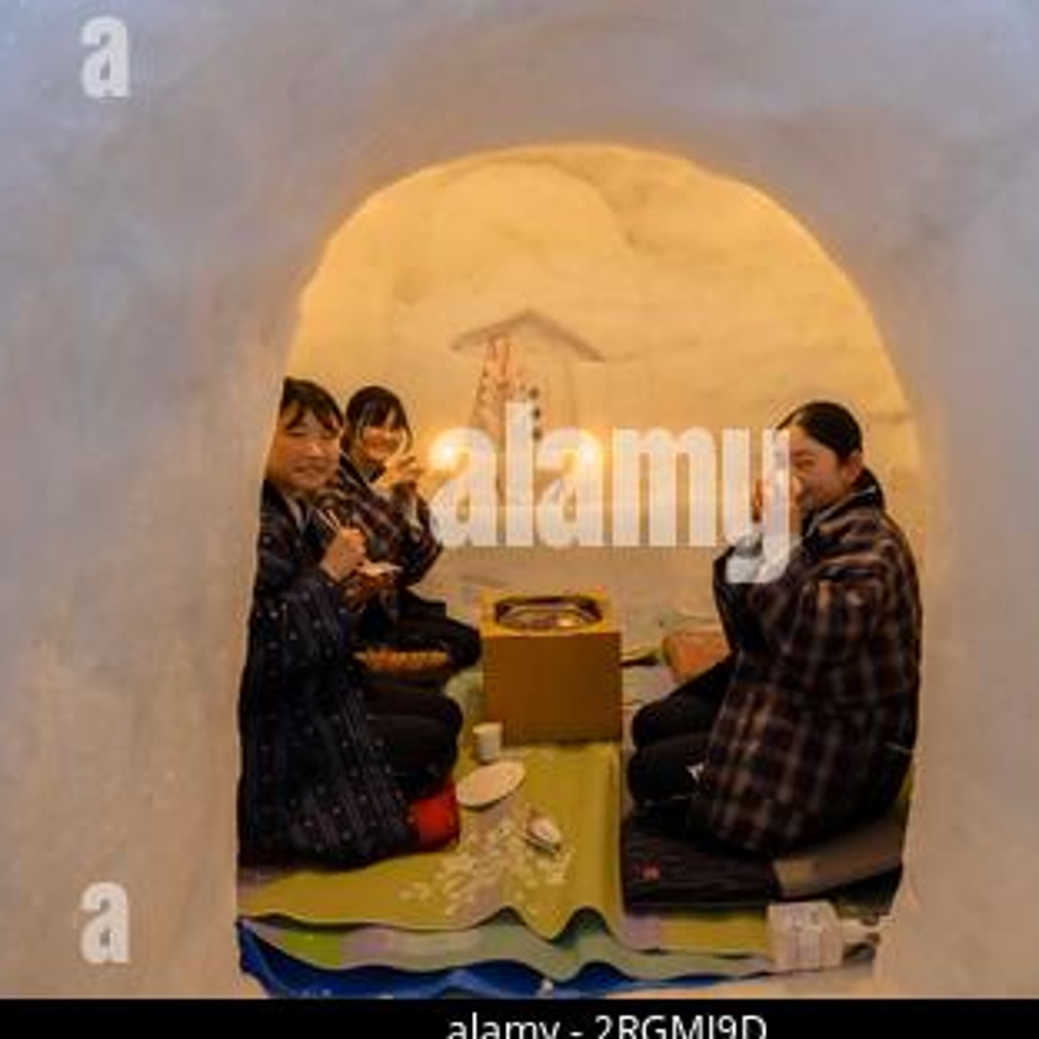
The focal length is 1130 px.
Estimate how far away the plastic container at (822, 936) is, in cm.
166.9
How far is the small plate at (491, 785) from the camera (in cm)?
229.1
